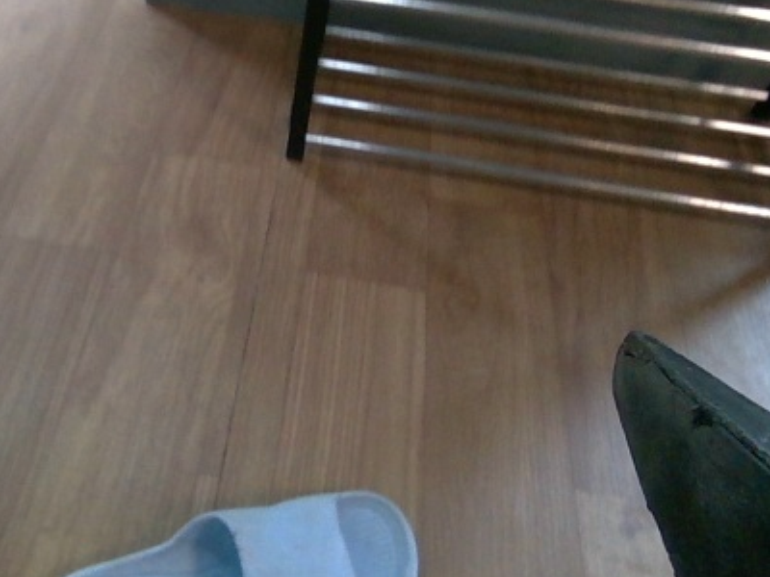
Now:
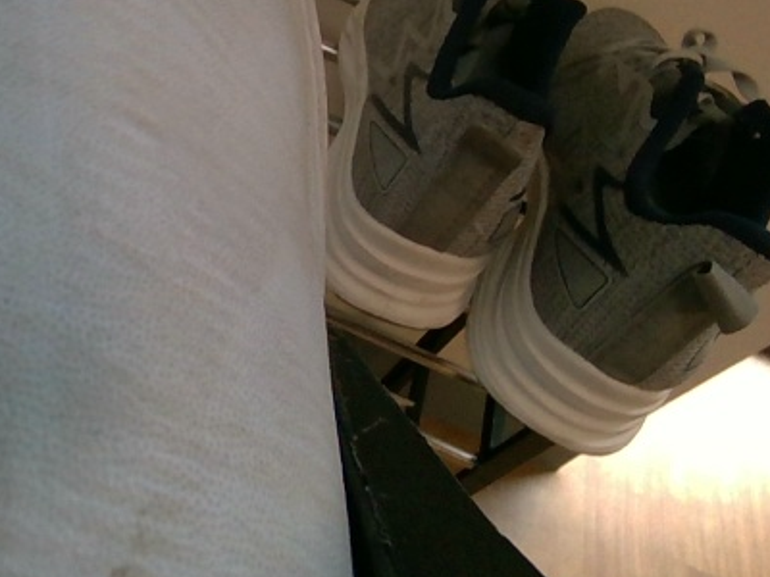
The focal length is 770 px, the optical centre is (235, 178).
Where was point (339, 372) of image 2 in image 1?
on the gripper
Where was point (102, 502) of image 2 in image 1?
out of view
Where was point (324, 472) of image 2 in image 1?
moved
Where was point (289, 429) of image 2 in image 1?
moved
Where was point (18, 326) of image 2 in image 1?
out of view
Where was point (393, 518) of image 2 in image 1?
on the gripper
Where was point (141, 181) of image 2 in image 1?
out of view
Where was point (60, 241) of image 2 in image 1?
out of view
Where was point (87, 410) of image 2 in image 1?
out of view
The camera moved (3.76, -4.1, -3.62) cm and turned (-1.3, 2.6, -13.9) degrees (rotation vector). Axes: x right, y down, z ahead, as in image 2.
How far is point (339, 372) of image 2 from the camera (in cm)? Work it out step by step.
Match in image 1: it moves with the camera, so can't triangulate
Depth ≈ 7.7 cm
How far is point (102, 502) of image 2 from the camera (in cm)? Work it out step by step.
Match in image 1: out of view, so can't triangulate
Depth ≈ 5.9 cm
